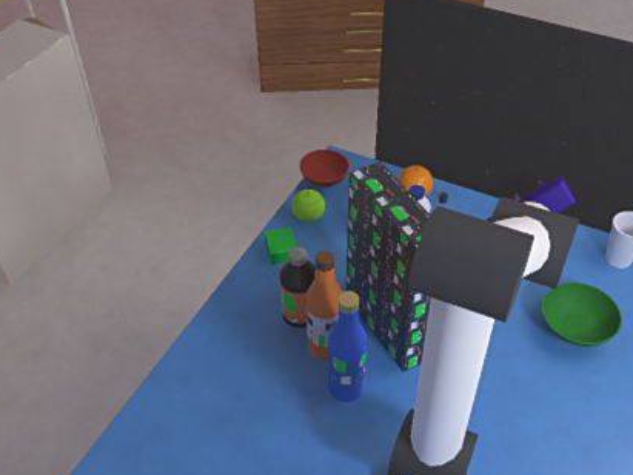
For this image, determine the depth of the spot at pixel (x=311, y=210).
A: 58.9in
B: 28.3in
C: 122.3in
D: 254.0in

A

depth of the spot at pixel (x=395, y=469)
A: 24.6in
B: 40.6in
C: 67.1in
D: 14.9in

B

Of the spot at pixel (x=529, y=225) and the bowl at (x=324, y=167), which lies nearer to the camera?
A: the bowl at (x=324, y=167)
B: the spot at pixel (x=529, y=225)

B

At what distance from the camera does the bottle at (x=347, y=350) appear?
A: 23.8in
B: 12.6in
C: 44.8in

C

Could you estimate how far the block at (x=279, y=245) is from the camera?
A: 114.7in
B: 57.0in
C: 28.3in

B

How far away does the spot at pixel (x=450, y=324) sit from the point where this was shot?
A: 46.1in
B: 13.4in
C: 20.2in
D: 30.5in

D

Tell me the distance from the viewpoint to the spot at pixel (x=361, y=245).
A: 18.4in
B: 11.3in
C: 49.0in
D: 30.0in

C

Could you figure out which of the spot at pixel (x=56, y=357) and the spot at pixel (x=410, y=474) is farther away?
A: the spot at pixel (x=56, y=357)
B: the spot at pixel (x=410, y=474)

A

